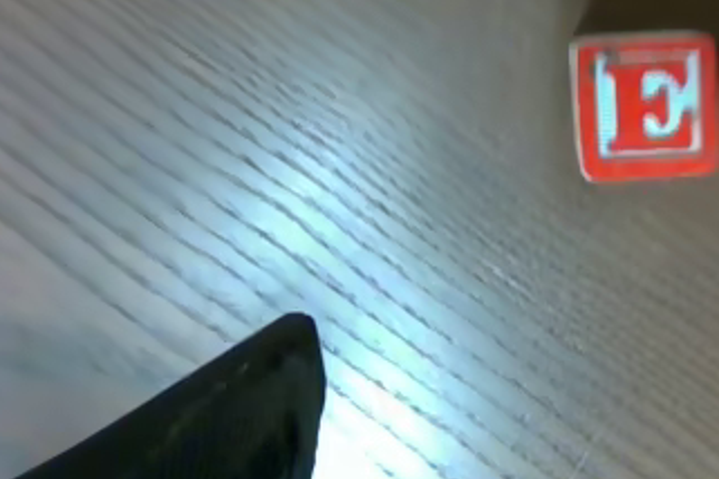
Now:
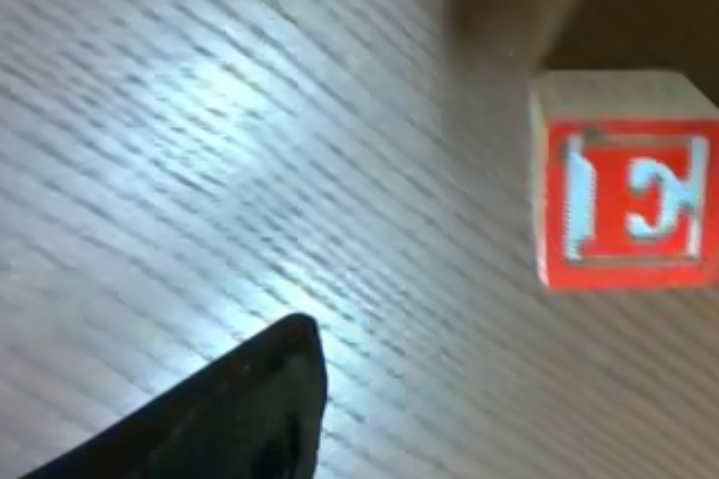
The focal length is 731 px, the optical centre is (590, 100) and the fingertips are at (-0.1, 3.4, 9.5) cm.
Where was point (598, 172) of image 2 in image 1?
[618, 83]
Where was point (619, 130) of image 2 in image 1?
[632, 50]
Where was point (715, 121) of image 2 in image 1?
[705, 40]
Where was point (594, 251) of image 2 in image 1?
[620, 148]
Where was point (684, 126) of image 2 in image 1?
[681, 44]
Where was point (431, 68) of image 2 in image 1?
[491, 42]
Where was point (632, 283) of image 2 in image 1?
[652, 176]
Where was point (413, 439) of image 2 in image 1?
[493, 359]
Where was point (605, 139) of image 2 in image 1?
[622, 58]
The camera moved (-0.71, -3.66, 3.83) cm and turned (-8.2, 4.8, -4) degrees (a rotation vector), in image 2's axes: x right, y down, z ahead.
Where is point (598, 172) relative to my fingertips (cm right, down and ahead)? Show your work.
Same point in image 1: (618, 83)
Lens distortion: small
Without the rotation = (618, 83) rotated by (8.2, -4.8, 4) degrees = (561, -23)
Shift in y = -23 - 172 = -195 px
Pixels from centre = -23 - 100 = -123 px
Depth = (focal length * move down - pixels from centre * move ahead) / shift = (731 * (-3.66) - (-123) * 3.83) / (-195) = (-2675.46 - (-471.09)) / (-195) = -2204.37 / (-195) = 11.3 cm
Right of the camera = (x - centre x) * depth / focal length = (598 - 590) * 11.3 / 731 = 0.1 cm
Down from the camera = (y - centre y) * depth / focal length = (172 - 100) * 11.3 / 731 = 1.1 cm
Offset = (right, down, depth) - fingertips = (0.1, 1.1, 11.3) - (-0.1, 3.4, 9.5) = (0.2, -2.3, 1.8) cm
Would the fingertips close on that exact spot? no
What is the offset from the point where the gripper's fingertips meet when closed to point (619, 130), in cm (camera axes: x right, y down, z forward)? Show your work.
Same point in image 1: (632, 50)
Lens distortion: small
Without the rotation = (632, 50) rotated by (8.2, -4.8, 4) degrees = (578, -56)
Shift in y = -56 - 130 = -186 px
Pixels from centre = -56 - 100 = -156 px
Depth = (focal length * move down - pixels from centre * move ahead) / shift = (731 * (-3.66) - (-156) * 3.83) / (-186) = (-2675.46 - (-597.48)) / (-186) = -2077.98 / (-186) = 11.2 cm
Right of the camera = (x - centre x) * depth / focal length = (619 - 590) * 11.2 / 731 = 0.4 cm
Down from the camera = (y - centre y) * depth / focal length = (130 - 100) * 11.2 / 731 = 0.5 cm
Offset = (right, down, depth) - fingertips = (0.4, 0.5, 11.2) - (-0.1, 3.4, 9.5) = (0.5, -2.9, 1.7) cm
Would the fingertips close on that exact spot? no
